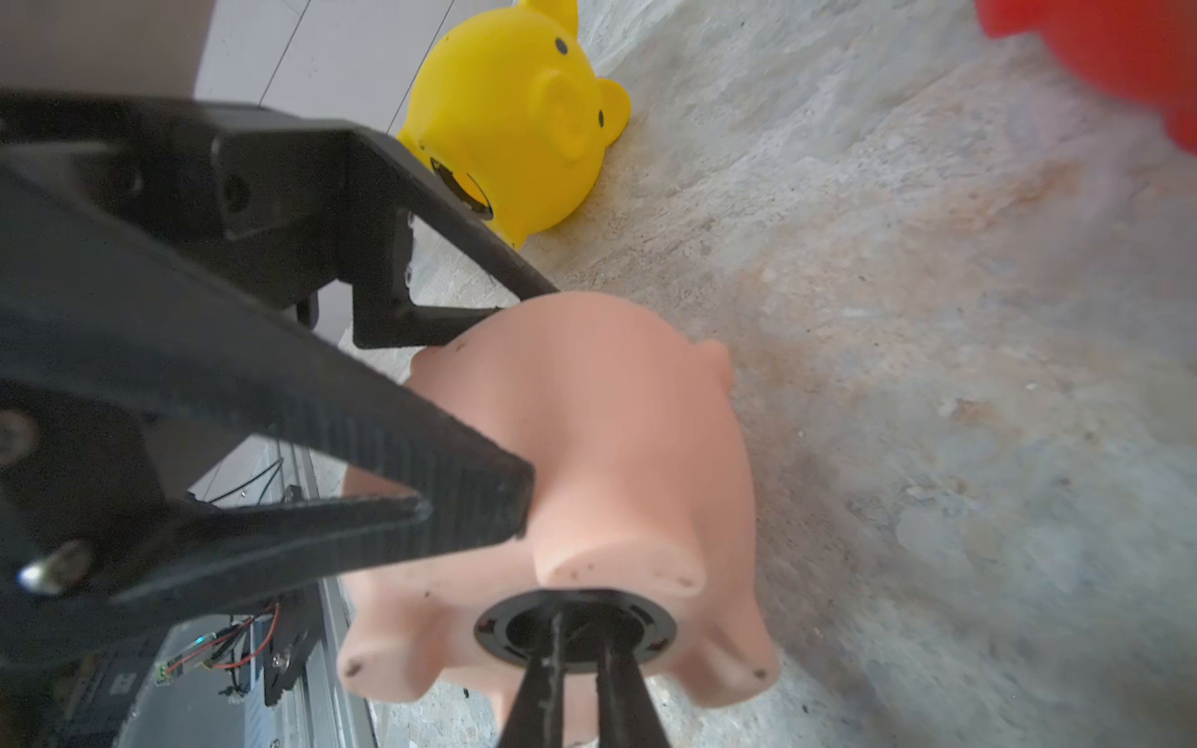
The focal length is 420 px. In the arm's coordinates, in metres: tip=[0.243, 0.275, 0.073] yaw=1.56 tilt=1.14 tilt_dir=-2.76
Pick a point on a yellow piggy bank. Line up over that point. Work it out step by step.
Yellow piggy bank: pixel (513, 123)
Going straight down, the gripper lands at: (582, 636)
Error right in the picture ≈ -0.034 m
Error up in the picture ≈ 0.215 m
Picture right, in the arm's axes = (cos(yaw), sin(yaw)) = (cos(1.56), sin(1.56)) = (0.011, 1.000)
Picture up, in the arm's axes = (-sin(yaw), cos(yaw)) = (-1.000, 0.011)
Move = error right * picture right + error up * picture up = -0.034 * (0.011, 1.000) + 0.215 * (-1.000, 0.011) = (-0.215, -0.032) m
Goal = tip + move = (0.243, 0.275) + (-0.215, -0.032) = (0.028, 0.243) m
Length of the move = sqrt((-0.215)^2 + (-0.032)^2) = 0.217 m
Lined up before moving (within 0.02 m)? 0.217 >= 0.02, so no
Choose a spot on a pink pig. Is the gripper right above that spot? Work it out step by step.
Pink pig: pixel (571, 378)
Going straight down, the gripper lands at: (582, 636)
Error right in the picture ≈ 0.021 m (as if seen from straight overhead; perspective puts the point's pixel left of the landing spot)
Error up in the picture ≈ 0.042 m
Picture right, in the arm's axes = (cos(yaw), sin(yaw)) = (cos(1.56), sin(1.56)) = (0.011, 1.000)
Picture up, in the arm's axes = (-sin(yaw), cos(yaw)) = (-1.000, 0.011)
Move = error right * picture right + error up * picture up = 0.021 * (0.011, 1.000) + 0.042 * (-1.000, 0.011) = (-0.042, 0.021) m
Goal = tip + move = (0.243, 0.275) + (-0.042, 0.021) = (0.201, 0.296) m
Length of the move = sqrt((-0.042)^2 + 0.021^2) = 0.047 m
Lined up (within 0.02 m)? 0.047 >= 0.02, so no
